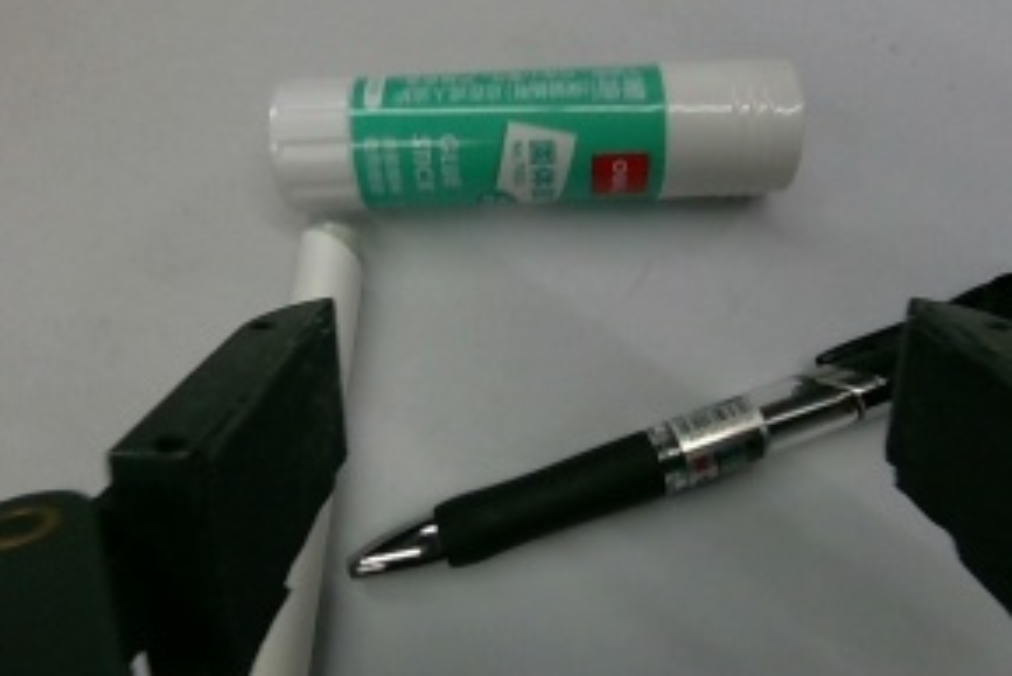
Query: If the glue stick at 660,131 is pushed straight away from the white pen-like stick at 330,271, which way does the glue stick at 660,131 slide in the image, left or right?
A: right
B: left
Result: A: right
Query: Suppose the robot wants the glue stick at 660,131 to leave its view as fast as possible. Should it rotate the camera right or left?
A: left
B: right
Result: A: left
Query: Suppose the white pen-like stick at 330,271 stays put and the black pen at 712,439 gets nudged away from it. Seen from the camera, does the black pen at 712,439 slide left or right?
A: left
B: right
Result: B: right
